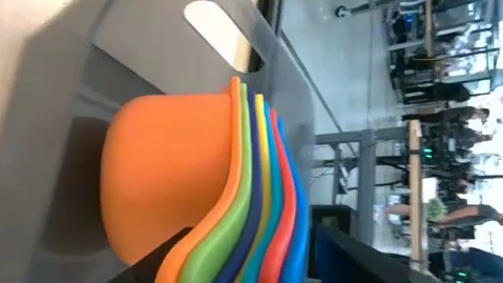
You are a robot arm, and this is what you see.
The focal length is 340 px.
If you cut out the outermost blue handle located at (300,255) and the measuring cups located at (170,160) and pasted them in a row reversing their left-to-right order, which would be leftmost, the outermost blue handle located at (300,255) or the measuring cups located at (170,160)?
The outermost blue handle.
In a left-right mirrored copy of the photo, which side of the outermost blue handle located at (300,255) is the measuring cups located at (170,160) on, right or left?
Right.
